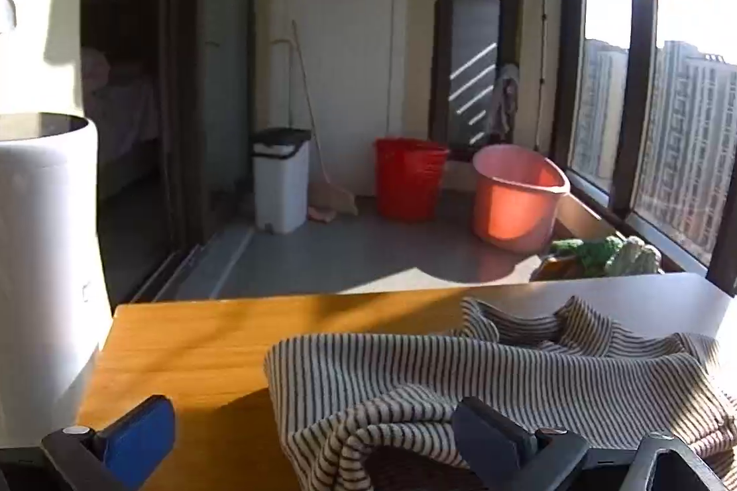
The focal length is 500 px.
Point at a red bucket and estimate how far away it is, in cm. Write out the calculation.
Position in the image: (408, 163)
Opposite edges: (376, 179), (441, 179)
Span in pixels = 441 - 376 = 65 px
True span ≈ 27.1 cm
Depth = focal length × true span / span in pixels = 500 × 27.1 / 65 = 208.5 cm
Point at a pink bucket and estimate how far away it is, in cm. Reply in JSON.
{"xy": [522, 187], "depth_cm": 168.8}
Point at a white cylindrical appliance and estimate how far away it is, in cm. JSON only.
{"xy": [18, 178], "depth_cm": 21.4}
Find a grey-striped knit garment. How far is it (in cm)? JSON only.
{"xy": [345, 447], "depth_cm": 15.4}
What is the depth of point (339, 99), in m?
2.10
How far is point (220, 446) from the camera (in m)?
0.23
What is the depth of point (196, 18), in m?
1.26
